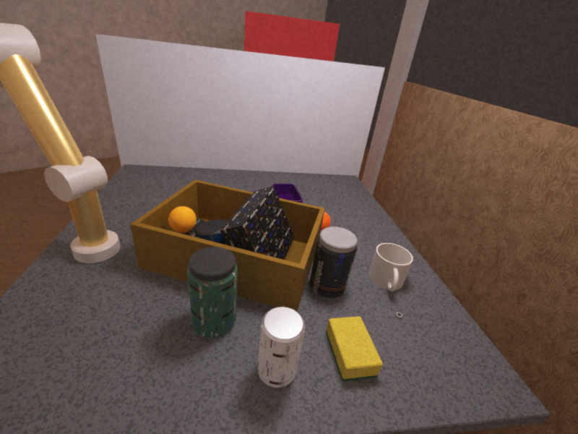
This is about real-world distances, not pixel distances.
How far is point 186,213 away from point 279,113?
0.65m

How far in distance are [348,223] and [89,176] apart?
2.320 ft

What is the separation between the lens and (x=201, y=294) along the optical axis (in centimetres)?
48.6

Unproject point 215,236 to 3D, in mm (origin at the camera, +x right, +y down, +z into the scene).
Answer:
(-161, 43, 644)

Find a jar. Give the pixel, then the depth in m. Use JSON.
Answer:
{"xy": [212, 291], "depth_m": 0.482}

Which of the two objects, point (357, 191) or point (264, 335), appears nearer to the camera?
point (264, 335)

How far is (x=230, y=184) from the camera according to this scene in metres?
1.12

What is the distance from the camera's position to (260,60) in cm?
104.5

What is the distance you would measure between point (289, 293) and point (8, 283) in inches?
64.75

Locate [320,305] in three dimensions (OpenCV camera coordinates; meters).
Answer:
(0.069, 0.193, 0.643)

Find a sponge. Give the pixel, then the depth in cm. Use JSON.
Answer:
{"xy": [352, 349], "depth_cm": 51.4}

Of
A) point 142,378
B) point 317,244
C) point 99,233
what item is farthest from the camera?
point 99,233

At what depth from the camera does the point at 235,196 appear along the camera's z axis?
2.685 ft

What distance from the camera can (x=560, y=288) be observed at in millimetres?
588

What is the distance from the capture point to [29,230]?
182.4cm

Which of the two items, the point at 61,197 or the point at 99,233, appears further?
the point at 99,233

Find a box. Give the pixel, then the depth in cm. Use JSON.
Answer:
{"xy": [260, 226], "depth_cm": 64.4}

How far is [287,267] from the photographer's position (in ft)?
1.86

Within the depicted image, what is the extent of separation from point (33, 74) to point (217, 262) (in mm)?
494

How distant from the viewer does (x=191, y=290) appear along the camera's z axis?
0.50m

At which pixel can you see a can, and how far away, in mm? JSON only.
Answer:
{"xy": [279, 346], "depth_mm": 422}
